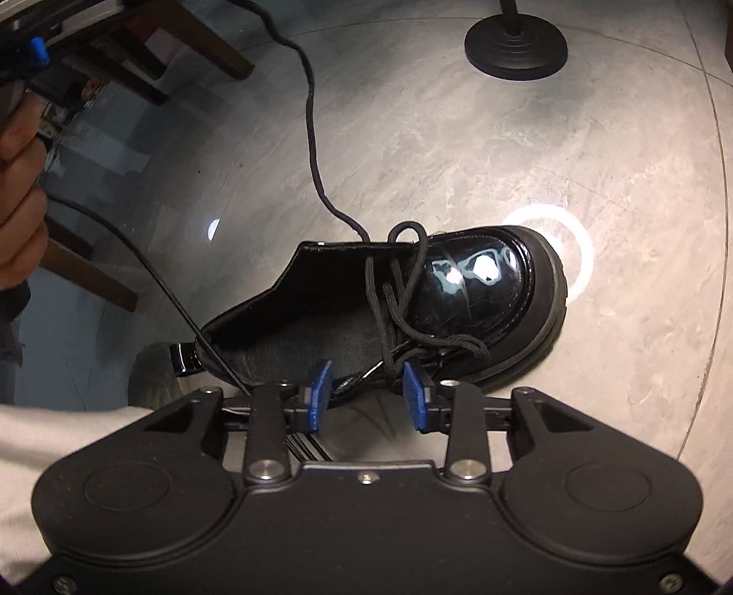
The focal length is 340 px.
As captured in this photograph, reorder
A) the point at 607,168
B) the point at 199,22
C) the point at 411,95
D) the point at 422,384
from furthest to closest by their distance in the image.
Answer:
the point at 199,22 → the point at 411,95 → the point at 607,168 → the point at 422,384

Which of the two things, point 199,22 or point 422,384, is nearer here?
point 422,384

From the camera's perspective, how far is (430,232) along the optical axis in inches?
10.13

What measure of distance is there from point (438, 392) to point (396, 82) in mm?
322

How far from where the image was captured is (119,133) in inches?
28.57

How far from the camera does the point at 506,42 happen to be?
0.797 feet

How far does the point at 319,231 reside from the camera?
0.303m

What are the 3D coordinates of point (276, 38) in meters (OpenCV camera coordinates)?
(-0.156, -0.424, 0.442)

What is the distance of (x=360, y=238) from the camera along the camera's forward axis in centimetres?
28.3

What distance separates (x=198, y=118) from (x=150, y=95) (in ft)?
1.134

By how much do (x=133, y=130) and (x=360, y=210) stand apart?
2.582 feet

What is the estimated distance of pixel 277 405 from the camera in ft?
0.278

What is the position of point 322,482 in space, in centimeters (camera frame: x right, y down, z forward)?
(-0.8, 3.4, 5.3)

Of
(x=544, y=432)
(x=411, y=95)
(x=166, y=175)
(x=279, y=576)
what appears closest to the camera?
(x=279, y=576)

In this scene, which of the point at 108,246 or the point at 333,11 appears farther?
the point at 108,246

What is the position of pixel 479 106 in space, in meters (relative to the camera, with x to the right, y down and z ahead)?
(0.098, -0.165, 0.261)

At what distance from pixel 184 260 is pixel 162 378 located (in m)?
0.151

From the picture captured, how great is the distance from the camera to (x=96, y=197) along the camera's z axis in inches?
26.84

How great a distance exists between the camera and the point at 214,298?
34.9 cm

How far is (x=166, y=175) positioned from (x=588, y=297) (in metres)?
0.597

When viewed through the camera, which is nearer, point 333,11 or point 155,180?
point 333,11

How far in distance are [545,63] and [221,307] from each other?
407mm

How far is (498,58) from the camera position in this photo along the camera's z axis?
0.250 meters
